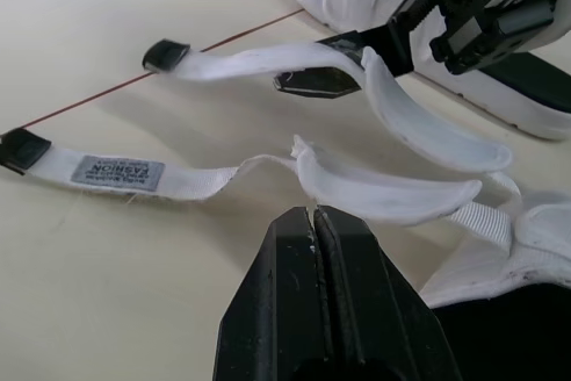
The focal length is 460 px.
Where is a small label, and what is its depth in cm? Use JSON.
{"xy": [96, 171], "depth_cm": 19.7}
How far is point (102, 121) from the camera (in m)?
0.224
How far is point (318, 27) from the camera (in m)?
0.353
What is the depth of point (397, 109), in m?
0.182
